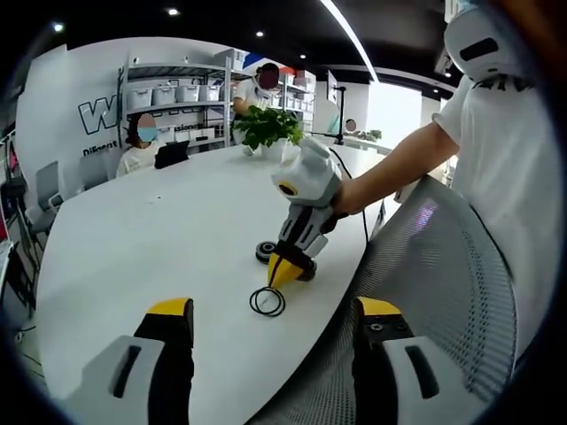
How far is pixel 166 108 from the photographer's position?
1778mm

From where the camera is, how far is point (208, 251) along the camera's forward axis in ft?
1.077

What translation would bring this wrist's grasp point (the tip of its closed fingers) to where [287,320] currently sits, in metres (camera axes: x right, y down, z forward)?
(0.006, 0.081, 0.103)

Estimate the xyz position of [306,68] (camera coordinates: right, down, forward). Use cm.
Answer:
(75.0, -411.8, 402.3)

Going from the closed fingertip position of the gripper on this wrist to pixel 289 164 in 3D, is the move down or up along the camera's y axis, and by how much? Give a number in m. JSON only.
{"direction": "up", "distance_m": 0.122}

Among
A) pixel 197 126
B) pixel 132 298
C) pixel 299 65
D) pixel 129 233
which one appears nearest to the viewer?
pixel 132 298

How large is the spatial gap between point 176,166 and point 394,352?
3.529ft

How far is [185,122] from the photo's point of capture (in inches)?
95.13

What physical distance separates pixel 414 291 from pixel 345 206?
0.507 feet

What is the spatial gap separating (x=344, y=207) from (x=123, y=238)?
18.77 inches

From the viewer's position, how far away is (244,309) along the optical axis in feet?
0.757

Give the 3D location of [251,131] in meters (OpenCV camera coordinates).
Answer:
(-0.153, -0.440, 0.906)

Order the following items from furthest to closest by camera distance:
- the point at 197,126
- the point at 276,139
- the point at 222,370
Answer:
1. the point at 197,126
2. the point at 276,139
3. the point at 222,370

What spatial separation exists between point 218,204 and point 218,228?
121mm

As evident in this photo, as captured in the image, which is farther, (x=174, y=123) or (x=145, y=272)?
(x=174, y=123)

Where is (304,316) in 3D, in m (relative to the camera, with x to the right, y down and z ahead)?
(0.032, 0.137, 0.225)

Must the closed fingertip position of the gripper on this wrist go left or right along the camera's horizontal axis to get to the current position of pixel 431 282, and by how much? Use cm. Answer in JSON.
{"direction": "right", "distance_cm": 15.4}

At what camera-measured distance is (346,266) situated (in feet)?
1.029

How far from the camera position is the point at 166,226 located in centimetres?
39.2

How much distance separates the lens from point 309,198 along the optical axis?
23.4cm

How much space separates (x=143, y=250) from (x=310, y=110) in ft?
16.537

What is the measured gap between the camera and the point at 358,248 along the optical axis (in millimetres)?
359

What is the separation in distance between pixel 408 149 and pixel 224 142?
290.0 cm

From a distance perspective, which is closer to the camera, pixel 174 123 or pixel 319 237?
pixel 319 237

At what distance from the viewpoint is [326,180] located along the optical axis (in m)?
0.221

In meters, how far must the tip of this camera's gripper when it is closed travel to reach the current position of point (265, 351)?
0.122

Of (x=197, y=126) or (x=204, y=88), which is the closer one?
(x=204, y=88)
